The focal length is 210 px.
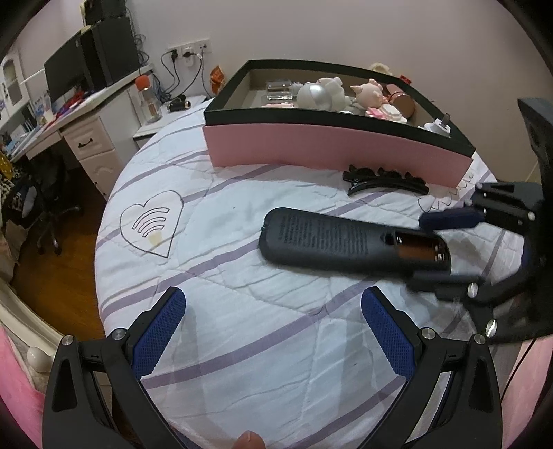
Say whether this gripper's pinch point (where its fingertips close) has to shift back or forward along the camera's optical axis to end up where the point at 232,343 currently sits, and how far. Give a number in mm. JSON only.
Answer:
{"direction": "back", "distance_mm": 23}

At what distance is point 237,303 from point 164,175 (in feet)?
0.487

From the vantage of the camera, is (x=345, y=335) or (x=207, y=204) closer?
(x=345, y=335)

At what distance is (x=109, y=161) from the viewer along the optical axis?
0.762 m

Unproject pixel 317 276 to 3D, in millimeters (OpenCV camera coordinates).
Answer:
(29, 31, 131)

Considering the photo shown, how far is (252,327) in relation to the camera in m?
0.113

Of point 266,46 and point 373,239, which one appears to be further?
point 266,46

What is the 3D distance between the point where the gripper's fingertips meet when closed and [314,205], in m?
0.071

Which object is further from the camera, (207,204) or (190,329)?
(207,204)

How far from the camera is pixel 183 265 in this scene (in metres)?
0.136

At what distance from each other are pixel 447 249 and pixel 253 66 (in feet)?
1.240

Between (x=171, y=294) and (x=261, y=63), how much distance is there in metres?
0.370

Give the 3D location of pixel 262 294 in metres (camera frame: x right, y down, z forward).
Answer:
(-0.005, 0.041, 0.125)

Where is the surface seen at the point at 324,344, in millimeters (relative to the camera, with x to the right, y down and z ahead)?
(30, 67, 106)

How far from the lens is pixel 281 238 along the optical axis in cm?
13.6

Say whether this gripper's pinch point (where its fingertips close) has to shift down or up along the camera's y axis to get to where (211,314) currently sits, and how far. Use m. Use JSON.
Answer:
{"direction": "down", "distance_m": 0.018}

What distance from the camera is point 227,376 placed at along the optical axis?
0.314 feet

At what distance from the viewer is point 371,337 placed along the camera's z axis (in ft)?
0.345

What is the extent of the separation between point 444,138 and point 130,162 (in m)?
0.355

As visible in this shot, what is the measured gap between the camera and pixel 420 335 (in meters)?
0.061

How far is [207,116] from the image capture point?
0.158 meters

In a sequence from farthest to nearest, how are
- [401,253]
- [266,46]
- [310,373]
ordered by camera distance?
[266,46] > [401,253] > [310,373]

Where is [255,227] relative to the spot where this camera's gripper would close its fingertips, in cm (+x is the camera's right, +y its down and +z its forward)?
(-1.1, -3.4, 2.3)

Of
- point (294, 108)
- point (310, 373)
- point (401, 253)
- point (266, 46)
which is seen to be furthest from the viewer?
point (266, 46)

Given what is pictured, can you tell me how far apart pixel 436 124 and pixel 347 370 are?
24.0cm

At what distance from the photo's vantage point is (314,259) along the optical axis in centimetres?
12.9

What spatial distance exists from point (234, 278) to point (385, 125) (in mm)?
170
